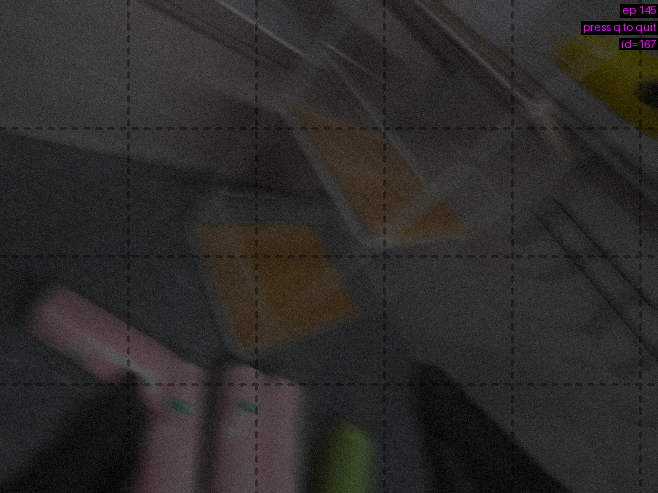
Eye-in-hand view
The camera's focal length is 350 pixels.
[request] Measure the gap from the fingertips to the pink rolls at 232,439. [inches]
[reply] 11.9 inches
